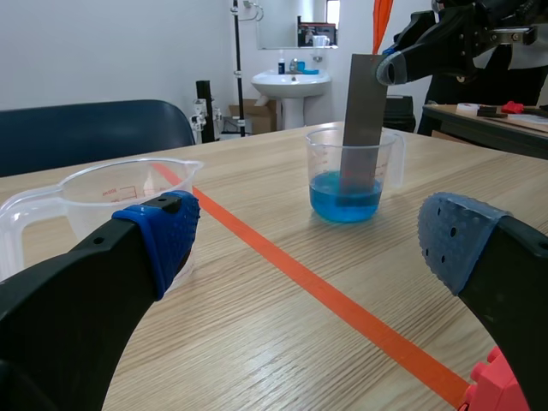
1. how far is the point at (536, 313) from the point at (17, 205) in real life
Tell me briefly.
It comes to 26.0 cm.
2. Tell me how far into the scene the white washbasin sits, measured from the camera. Tell me briefly. Write absent for anything that's not in the picture.
The depth is 244.9 cm.
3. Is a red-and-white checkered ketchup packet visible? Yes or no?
No
